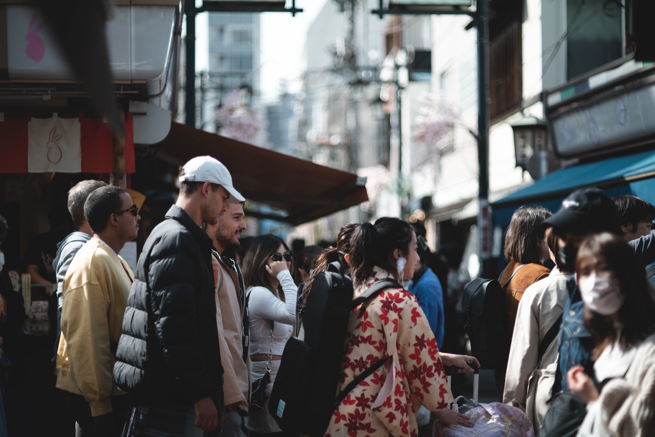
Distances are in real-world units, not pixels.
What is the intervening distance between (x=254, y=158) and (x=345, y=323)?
5.09 meters

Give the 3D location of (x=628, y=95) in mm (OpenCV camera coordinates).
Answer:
(4568, -1863, 8734)

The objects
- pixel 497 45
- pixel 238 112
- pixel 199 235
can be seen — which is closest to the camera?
pixel 199 235

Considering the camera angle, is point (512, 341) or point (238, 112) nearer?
point (512, 341)

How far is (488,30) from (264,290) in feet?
45.6

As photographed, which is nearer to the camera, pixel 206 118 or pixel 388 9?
pixel 388 9

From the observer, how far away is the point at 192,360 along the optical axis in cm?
260

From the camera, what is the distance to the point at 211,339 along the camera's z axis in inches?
110

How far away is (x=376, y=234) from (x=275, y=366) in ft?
5.08

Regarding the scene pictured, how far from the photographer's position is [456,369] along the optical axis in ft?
12.5

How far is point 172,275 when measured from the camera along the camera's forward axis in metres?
2.66

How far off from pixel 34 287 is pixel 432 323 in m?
3.91

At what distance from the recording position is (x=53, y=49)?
0.80m

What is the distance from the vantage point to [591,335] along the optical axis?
2.13 metres

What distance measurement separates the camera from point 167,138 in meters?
7.39

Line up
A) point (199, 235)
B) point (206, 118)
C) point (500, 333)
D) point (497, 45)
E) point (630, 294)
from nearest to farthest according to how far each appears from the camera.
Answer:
point (630, 294), point (199, 235), point (500, 333), point (497, 45), point (206, 118)

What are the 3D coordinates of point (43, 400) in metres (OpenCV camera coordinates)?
(-2.33, 1.49, 4.71)

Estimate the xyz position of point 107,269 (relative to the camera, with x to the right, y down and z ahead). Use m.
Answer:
(-1.26, 0.29, 3.29)

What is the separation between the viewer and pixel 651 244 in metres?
3.57

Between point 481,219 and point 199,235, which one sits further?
point 481,219

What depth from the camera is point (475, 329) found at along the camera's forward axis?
3.73 m

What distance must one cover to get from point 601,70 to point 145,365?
9088 millimetres

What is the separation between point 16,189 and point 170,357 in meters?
5.38
